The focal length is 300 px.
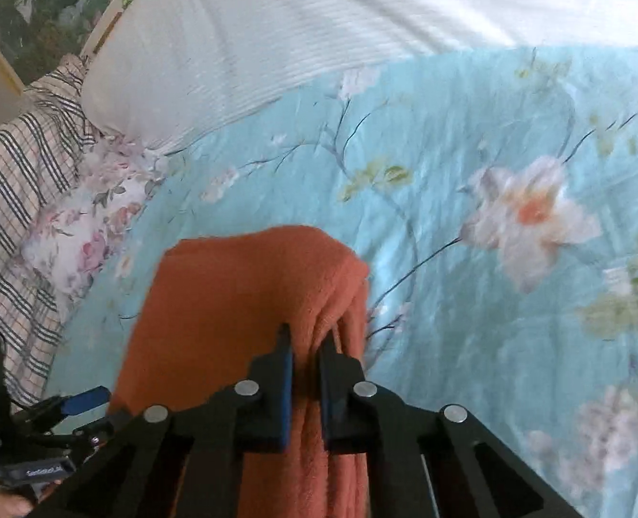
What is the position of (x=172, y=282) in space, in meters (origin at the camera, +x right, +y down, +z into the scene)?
(-0.133, 0.022, 0.247)

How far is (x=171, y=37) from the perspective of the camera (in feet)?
1.127

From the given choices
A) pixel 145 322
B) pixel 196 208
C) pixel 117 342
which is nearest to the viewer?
pixel 145 322

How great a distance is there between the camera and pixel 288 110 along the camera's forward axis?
15.57 inches

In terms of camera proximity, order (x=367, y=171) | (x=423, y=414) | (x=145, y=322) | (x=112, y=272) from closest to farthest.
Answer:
1. (x=423, y=414)
2. (x=145, y=322)
3. (x=367, y=171)
4. (x=112, y=272)

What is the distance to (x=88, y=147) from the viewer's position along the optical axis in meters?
0.569

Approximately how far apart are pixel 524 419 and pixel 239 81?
535mm

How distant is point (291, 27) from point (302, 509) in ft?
1.604

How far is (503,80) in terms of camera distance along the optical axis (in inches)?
9.12

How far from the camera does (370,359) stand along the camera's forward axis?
18.1 cm

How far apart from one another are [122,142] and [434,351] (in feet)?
2.612

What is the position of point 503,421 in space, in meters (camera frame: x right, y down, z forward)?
(0.093, 0.080, 0.109)

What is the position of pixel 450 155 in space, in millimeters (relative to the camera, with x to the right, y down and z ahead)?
(118, -91, 233)

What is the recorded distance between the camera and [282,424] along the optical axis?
7.1cm

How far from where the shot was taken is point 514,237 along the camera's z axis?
0.169 meters

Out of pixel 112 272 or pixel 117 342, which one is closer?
pixel 117 342

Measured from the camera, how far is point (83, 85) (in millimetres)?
478

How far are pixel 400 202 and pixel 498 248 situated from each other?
9.5 centimetres

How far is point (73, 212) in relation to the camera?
48.3cm

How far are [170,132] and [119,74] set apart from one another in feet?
0.608

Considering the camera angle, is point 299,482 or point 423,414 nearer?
point 423,414

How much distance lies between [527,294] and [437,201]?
10.7 cm

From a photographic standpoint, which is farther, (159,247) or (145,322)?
(159,247)
